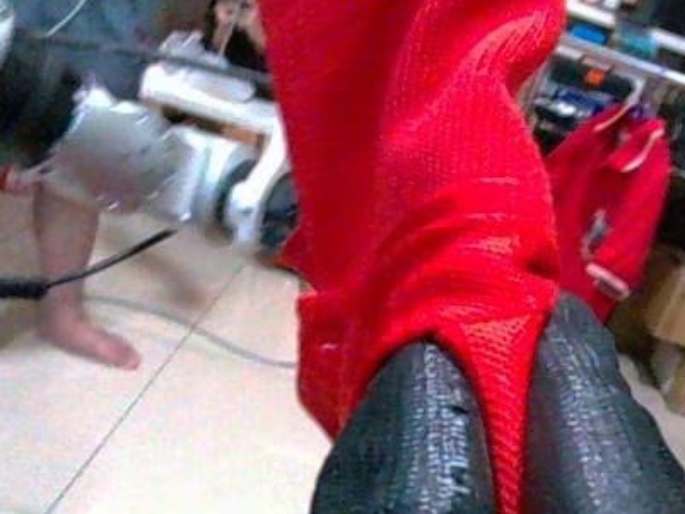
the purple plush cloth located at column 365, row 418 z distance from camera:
no purple plush cloth visible
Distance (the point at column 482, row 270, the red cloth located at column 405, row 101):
40 millimeters
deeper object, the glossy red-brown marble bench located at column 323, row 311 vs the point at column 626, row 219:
not visible
